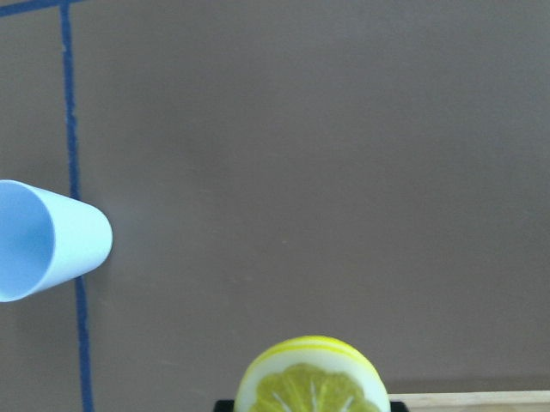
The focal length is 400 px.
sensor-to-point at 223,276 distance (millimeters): 315
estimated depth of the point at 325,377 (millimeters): 126
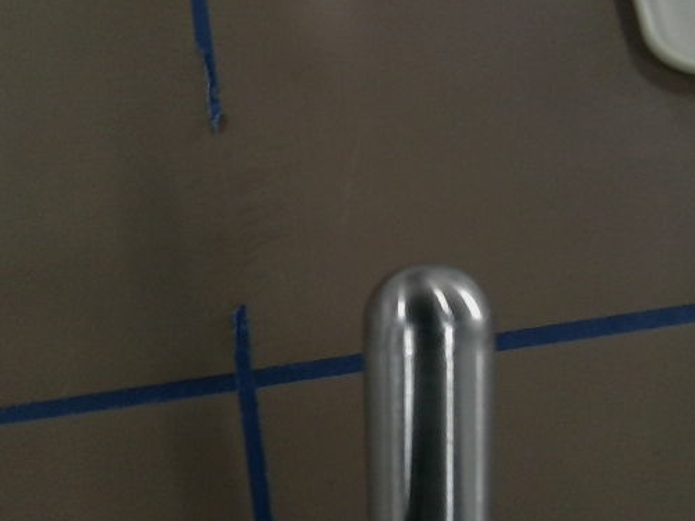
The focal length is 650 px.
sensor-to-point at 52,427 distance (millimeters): 351
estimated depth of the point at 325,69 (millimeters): 383
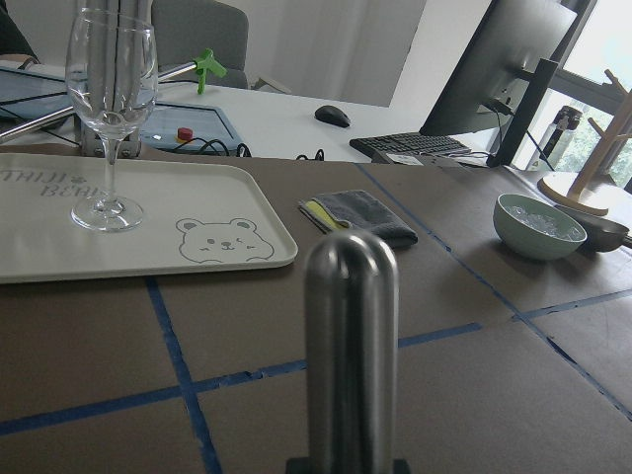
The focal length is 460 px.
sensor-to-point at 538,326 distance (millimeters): 533
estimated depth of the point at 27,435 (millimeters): 277
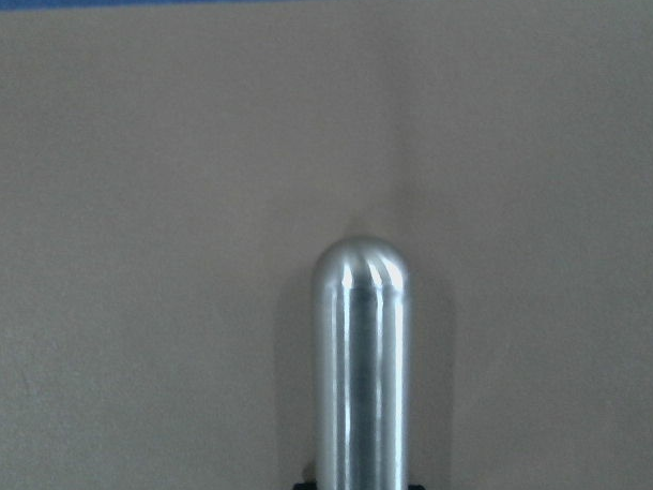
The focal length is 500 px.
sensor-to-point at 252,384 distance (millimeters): 141
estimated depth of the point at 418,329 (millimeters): 137
